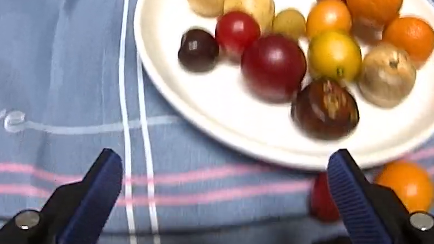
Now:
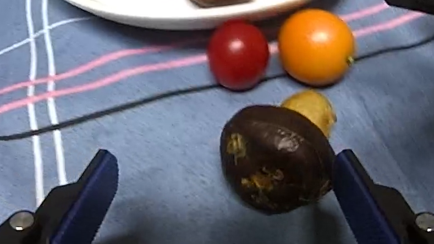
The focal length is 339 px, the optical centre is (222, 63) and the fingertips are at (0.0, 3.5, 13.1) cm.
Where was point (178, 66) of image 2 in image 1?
[281, 192]
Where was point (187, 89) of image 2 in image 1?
[289, 217]
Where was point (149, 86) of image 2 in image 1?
[254, 210]
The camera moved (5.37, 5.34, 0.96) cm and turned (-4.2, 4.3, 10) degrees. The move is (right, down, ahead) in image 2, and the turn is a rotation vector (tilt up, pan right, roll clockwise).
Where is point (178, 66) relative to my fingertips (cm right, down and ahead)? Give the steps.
In image 1: (281, 192)
Lens distortion: large, but it mostly cancels out here
Without the rotation = (281, 192) rotated by (4.2, -4.3, -10) degrees = (273, 154)
Disparity in x = 273 - 178 = 95 px
Pixels from centre = 273 - 222 = 51 px
Depth = (focal length * move right - pixels from centre * move ahead) / disparity = (339 * 5.37 - 51 * 0.96) / 95 = (1820.43 - 48.96) / 95 = 1771.47 / 95 = 18.6 cm
Right of the camera = (x - centre x) * depth / focal length = (178 - 222) * 18.6 / 339 = -2.4 cm
Down from the camera = (y - centre y) * depth / focal length = (66 - 63) * 18.6 / 339 = 0.2 cm
From the fingertips = (right, down, depth) - fingertips = (-2.4, 0.2, 18.6) - (0.0, 3.5, 13.1) = (-2.4, -3.3, 5.5) cm
Between the fingers? no
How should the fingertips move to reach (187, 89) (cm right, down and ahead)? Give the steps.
In image 1: (289, 217)
Lens distortion: too large to triangulate
Estimated depth ≈ 17.0 cm
Right of the camera = (x - centre x) * depth / focal length = (187 - 222) * 17.0 / 339 = -1.8 cm
Down from the camera = (y - centre y) * depth / focal length = (89 - 63) * 17.0 / 339 = 1.3 cm
From the fingertips = (right, down, depth) - fingertips = (-1.8, 1.3, 17.0) - (0.0, 3.5, 13.1) = (-1.8, -2.2, 3.9) cm
Between the fingers? no
